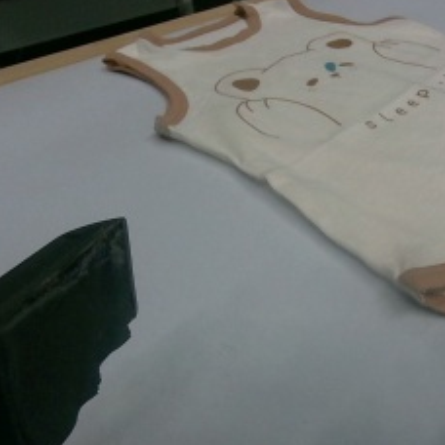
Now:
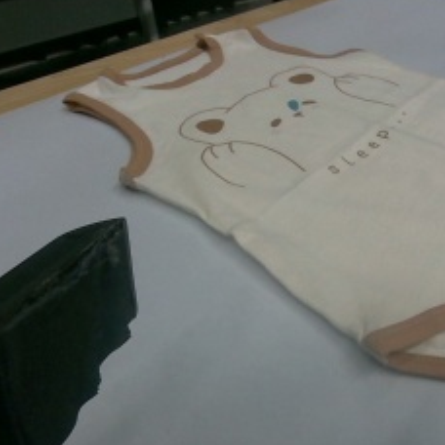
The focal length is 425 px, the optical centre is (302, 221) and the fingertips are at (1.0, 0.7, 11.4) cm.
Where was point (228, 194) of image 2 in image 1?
[262, 144]
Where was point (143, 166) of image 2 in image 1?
[178, 118]
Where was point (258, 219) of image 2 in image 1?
[292, 166]
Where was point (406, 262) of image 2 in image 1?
out of view
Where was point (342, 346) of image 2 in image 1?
[376, 285]
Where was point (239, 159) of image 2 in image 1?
[274, 113]
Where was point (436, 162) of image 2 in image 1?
out of view
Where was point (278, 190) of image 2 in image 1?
[312, 141]
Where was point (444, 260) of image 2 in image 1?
out of view
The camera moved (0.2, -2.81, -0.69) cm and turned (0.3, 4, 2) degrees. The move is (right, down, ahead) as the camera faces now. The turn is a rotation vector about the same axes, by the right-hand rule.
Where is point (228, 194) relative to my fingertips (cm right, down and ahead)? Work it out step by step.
Match in image 1: (262, 144)
Lens distortion: small
Corrected for the turn = (262, 144) rotated by (-0.3, -4, -2) degrees = (229, 148)
Shift in y = 148 − 194 = -46 px
Pixels from centre = 148 − 221 = -73 px
Depth = (focal length × move down − pixels from centre × move ahead) ÷ shift = (425 × (-2.81) − (-73) × (-0.69)) ÷ (-46) = (-1194.25 − 50.37) ÷ (-46) = -1244.62 ÷ (-46) = 27.1 cm
Right of the camera = (x − centre x) × depth ÷ focal length = (228 − 302) × 27.1 ÷ 425 = -4.7 cm
Down from the camera = (y − centre y) × depth ÷ focal length = (194 − 221) × 27.1 ÷ 425 = -1.7 cm
Offset = (right, down, depth) − fingertips = (-4.7, -1.7, 27.1) − (1.0, 0.7, 11.4) = (-5.7, -2.4, 15.7) cm
Between the fingers? no
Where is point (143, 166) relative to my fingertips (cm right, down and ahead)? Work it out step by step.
Match in image 1: (178, 118)
Lens distortion: small
Corrected for the turn = (178, 118) rotated by (-0.3, -4, -2) degrees = (142, 123)
Shift in y = 123 − 166 = -43 px
Pixels from centre = 123 − 221 = -98 px
Depth = (focal length × move down − pixels from centre × move ahead) ÷ shift = (425 × (-2.81) − (-98) × (-0.69)) ÷ (-43) = (-1194.25 − 67.62) ÷ (-43) = -1261.87 ÷ (-43) = 29.3 cm
Right of the camera = (x − centre x) × depth ÷ focal length = (143 − 302) × 29.3 ÷ 425 = -11.0 cm
Down from the camera = (y − centre y) × depth ÷ focal length = (166 − 221) × 29.3 ÷ 425 = -3.8 cm
Offset = (right, down, depth) − fingertips = (-11.0, -3.8, 29.3) − (1.0, 0.7, 11.4) = (-12.0, -4.5, 17.9) cm
Between the fingers? no
